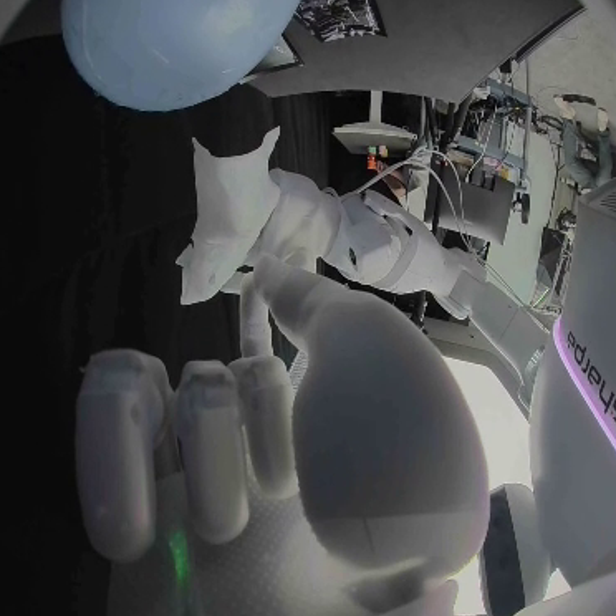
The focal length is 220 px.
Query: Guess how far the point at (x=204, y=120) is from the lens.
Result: 0.731 m.
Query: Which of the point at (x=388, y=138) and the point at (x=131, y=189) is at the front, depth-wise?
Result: The point at (x=131, y=189).
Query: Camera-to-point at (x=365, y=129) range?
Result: 1.307 m.
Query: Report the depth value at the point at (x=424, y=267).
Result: 0.326 m.
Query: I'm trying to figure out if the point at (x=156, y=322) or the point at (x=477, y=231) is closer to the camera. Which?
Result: The point at (x=156, y=322).
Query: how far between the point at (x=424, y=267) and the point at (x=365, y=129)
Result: 1.347 m.
